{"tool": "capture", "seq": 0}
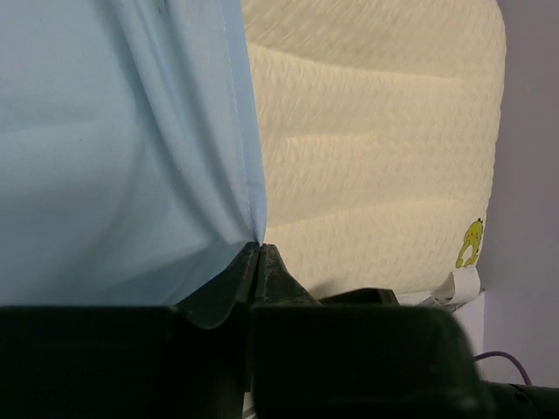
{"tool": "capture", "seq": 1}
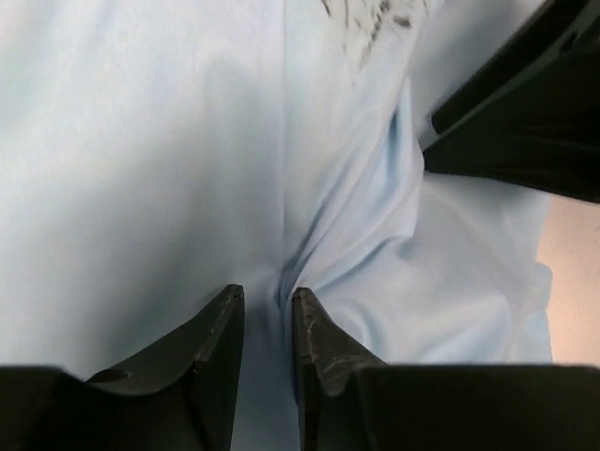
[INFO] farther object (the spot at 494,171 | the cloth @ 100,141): The spot at 494,171.
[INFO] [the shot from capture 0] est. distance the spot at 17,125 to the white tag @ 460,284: 41.0 centimetres.
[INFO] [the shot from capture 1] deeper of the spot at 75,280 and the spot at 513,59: The spot at 513,59.
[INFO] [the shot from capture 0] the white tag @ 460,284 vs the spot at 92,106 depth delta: 20.8 centimetres.
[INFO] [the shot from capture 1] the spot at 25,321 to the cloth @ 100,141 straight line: 6.4 centimetres.
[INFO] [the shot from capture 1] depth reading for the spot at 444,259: 21.0 centimetres.
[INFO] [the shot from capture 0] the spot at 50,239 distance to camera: 16.7 centimetres.
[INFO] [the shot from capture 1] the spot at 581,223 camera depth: 34.6 centimetres.
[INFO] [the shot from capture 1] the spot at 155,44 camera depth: 15.3 centimetres.
